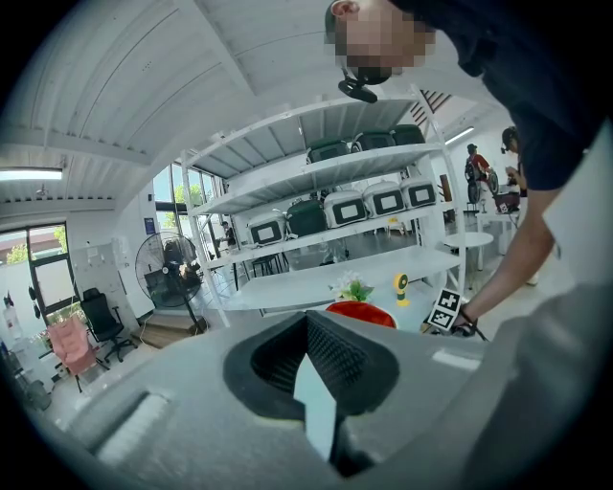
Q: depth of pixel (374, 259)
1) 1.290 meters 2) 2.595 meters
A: 1
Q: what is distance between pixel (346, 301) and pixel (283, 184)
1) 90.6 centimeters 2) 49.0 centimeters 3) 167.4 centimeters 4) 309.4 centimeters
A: 1
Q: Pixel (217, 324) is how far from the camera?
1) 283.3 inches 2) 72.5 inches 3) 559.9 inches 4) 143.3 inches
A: 2
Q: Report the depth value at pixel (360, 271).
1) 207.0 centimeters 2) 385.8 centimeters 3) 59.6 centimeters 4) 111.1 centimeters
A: 4
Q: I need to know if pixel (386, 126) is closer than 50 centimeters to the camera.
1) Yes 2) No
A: 2
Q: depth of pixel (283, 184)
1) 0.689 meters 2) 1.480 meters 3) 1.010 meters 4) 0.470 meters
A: 3
